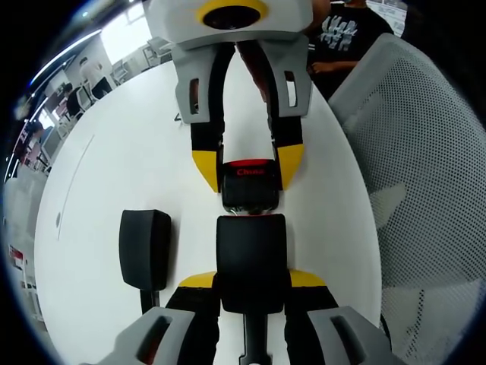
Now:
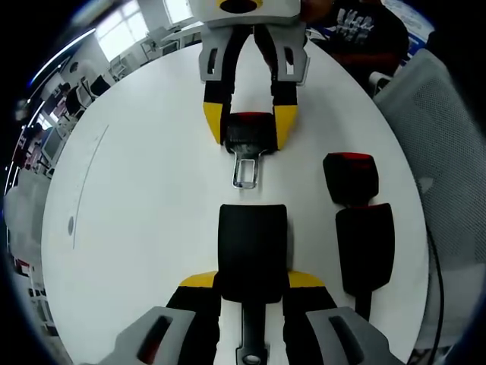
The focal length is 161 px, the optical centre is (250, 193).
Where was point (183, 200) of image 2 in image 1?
[121, 200]
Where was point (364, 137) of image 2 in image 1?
hidden
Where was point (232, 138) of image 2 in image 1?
moved
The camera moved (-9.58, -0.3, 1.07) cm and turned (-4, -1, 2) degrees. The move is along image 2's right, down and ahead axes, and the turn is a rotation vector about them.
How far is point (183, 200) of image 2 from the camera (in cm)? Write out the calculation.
Match in image 1: (121, 200)
Lens distortion: too large to triangulate
Depth ≈ 15.3 cm
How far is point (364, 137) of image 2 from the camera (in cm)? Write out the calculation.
Match in image 1: hidden, so can't triangulate
Depth ≈ 16.3 cm
